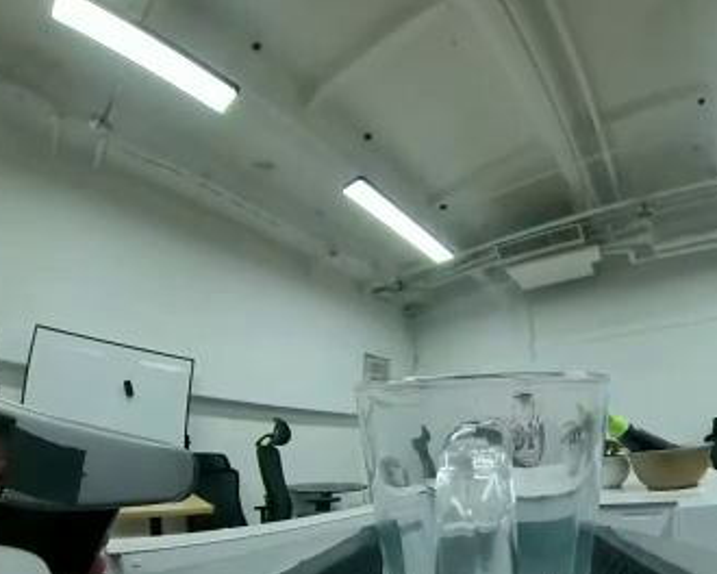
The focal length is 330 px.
If you measured straight from the spot at pixel x=516, y=92 to the spot at pixel x=205, y=320 with a ruler, what would you get? Answer in m. 3.24 meters
Need the camera-distance difference: the spot at pixel x=435, y=153 minus the spot at pixel x=516, y=92. Answer in m. 0.68 meters
How far is it from the spot at pixel x=681, y=281 over to the spot at pixel x=681, y=309? Answer in m. 0.33 meters
Could you tell me how far apart the spot at pixel x=355, y=138 and the spot at pixel x=435, y=153 really are? Answer in m. 0.71 meters
